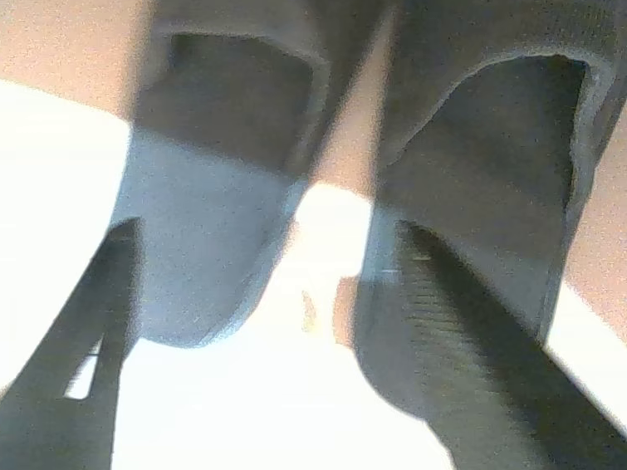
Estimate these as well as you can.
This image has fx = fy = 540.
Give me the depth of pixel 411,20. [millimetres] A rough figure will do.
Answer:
242
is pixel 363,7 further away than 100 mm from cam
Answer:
yep
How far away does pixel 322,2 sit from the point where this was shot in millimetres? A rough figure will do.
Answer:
236
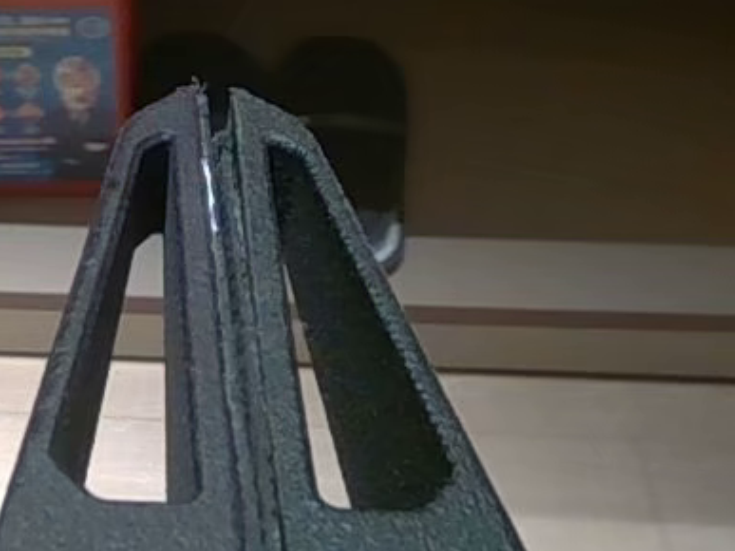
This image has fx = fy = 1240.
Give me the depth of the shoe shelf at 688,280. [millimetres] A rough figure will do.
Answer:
1002
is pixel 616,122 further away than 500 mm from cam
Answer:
yep
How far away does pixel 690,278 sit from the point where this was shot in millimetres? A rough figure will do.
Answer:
1002
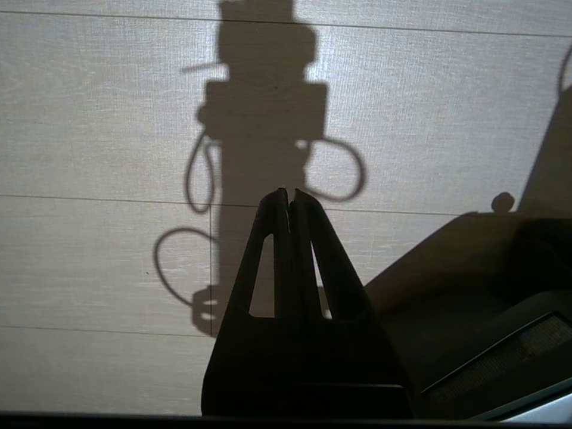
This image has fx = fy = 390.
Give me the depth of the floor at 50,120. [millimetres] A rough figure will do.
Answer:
408
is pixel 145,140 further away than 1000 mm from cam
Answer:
nope
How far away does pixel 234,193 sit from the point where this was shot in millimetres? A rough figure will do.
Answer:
453
